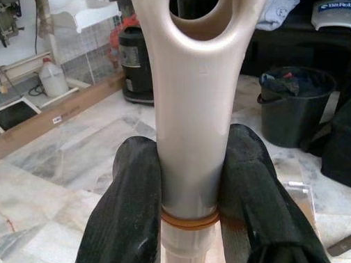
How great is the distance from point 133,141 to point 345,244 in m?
0.98

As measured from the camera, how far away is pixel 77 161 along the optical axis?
1.30 m

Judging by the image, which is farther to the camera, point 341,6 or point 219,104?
point 341,6

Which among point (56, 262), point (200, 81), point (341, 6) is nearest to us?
point (200, 81)

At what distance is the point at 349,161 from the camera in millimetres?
981

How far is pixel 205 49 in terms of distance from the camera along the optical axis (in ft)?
0.20

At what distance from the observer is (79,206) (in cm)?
107.6

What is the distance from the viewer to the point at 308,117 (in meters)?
1.12

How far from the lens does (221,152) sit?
0.266 feet

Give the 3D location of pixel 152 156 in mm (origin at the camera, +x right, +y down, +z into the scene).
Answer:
(-6, 7, 80)

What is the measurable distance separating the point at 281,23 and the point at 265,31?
0.228ft

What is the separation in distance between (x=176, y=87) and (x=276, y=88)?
1157 mm

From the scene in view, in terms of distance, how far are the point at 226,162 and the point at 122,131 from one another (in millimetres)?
1408

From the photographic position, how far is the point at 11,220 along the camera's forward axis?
1.05m

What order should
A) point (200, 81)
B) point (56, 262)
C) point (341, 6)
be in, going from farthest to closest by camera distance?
1. point (341, 6)
2. point (56, 262)
3. point (200, 81)

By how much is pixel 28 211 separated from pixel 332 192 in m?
1.13

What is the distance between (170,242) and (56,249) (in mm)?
984

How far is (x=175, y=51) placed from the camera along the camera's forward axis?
2.44 inches

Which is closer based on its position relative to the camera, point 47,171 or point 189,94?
point 189,94

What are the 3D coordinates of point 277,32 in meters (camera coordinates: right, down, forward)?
(0.431, -0.416, 1.214)

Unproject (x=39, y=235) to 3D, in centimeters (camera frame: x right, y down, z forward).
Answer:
(-48.0, 36.7, 98.4)

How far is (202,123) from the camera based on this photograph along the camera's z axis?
72 millimetres

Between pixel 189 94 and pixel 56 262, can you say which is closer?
pixel 189 94
